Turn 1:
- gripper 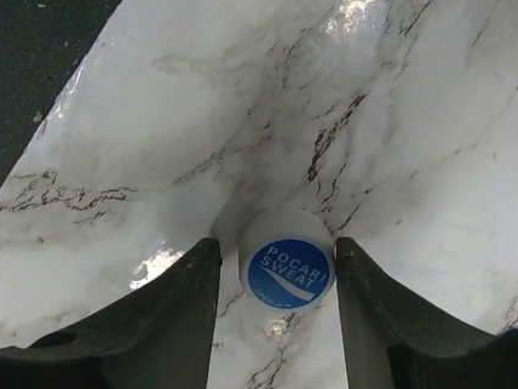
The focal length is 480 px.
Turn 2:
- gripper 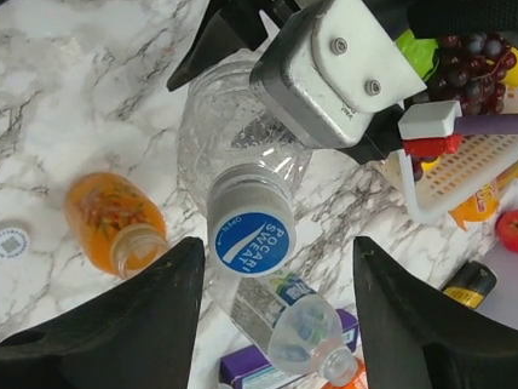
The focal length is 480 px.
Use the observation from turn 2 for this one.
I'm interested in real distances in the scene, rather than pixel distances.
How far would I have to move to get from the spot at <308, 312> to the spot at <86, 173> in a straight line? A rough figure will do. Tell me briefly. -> 22 cm or so.
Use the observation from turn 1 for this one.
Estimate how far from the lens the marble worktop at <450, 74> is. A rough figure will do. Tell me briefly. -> Maybe 13 cm.
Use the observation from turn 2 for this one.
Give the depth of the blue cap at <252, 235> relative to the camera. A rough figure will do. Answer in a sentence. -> The depth is 16 cm.
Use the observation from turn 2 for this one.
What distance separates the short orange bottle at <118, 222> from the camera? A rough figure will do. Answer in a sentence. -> The depth is 35 cm.
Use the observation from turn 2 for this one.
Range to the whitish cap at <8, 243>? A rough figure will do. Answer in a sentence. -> That's 39 cm.
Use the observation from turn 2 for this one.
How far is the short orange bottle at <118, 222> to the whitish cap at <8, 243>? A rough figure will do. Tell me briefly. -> Just about 10 cm.
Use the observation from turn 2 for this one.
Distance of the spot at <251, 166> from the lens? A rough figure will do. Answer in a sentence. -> The depth is 18 cm.
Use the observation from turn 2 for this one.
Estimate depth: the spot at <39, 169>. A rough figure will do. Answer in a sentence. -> I'd say 39 cm.
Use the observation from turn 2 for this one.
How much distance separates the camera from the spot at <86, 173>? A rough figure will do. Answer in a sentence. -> The spot at <86, 173> sits about 41 cm away.
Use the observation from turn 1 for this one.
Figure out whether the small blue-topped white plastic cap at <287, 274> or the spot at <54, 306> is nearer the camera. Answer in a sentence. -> The nearer one is the small blue-topped white plastic cap at <287, 274>.
